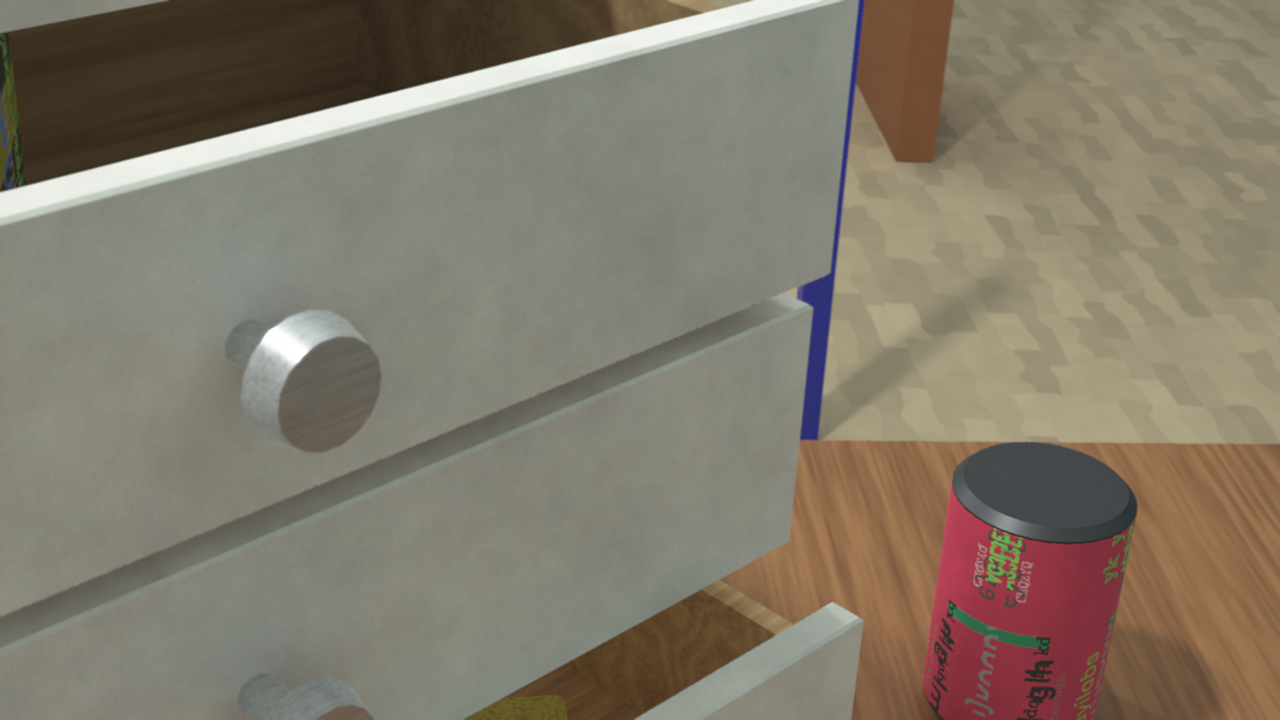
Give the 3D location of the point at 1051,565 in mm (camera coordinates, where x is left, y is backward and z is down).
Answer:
(-160, -708, 80)

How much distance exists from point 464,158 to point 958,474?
40.2cm

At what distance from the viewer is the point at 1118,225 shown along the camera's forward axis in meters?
2.956

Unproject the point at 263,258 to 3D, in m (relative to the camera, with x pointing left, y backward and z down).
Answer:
(0.074, -0.357, -0.020)

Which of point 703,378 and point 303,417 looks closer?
point 303,417

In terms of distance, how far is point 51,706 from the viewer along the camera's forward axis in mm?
366

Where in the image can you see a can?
[1027,584]

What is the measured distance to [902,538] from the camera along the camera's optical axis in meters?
0.895

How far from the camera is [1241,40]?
3893 mm

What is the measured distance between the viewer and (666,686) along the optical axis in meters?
0.592

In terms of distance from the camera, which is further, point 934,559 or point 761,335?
point 934,559

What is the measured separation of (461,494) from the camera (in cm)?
43.1

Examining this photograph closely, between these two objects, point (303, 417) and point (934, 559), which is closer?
point (303, 417)

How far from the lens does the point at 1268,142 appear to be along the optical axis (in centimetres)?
333.8

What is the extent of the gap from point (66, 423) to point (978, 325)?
7.688 feet

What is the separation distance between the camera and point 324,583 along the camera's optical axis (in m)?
0.409

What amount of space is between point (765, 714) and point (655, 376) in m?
0.108

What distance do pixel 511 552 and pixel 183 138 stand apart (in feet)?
0.634
